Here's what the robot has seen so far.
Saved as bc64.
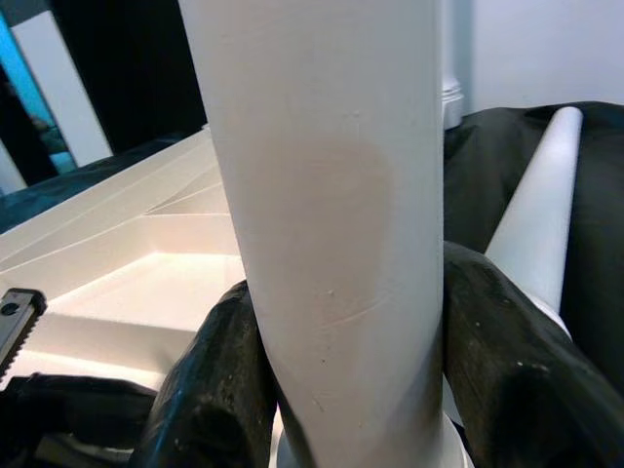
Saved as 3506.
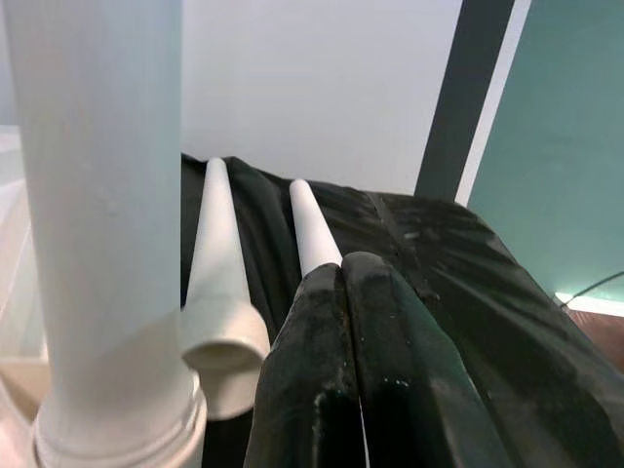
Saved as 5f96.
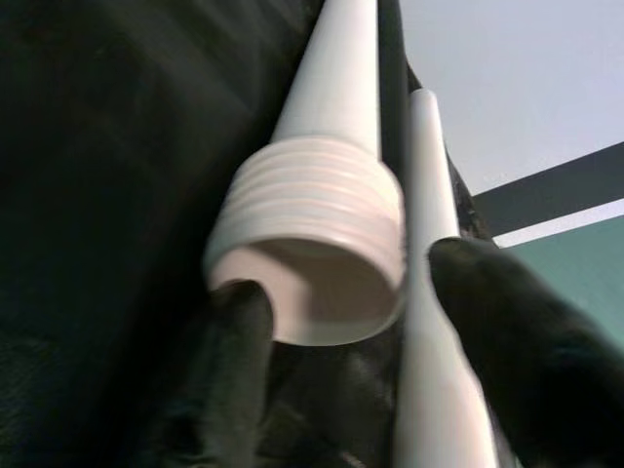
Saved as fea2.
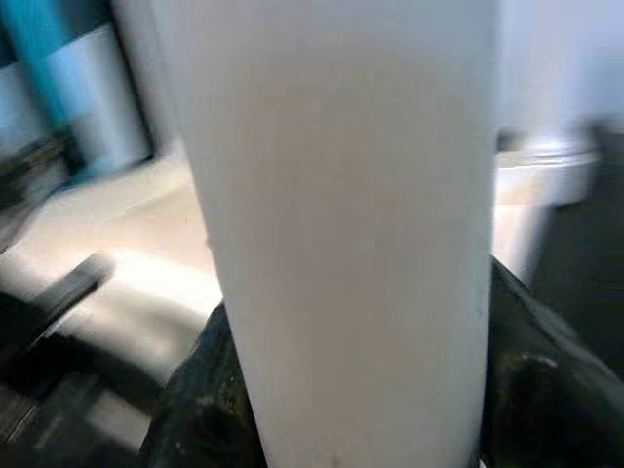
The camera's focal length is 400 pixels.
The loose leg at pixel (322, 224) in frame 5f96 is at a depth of ninety millimetres.
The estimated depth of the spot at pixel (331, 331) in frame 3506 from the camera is sixty-five millimetres.
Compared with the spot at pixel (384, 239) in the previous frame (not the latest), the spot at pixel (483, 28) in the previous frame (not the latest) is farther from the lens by three hundred seventeen millimetres.
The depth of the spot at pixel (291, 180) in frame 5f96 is ninety-nine millimetres.
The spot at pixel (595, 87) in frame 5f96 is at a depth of four hundred twenty-one millimetres.
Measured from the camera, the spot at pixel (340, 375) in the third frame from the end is fifty-eight millimetres away.
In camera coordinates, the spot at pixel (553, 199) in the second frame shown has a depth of seven hundred sixty-eight millimetres.
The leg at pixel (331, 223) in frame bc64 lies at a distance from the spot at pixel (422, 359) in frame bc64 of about twenty-nine millimetres.
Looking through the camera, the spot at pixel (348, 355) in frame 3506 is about sixty-two millimetres away.
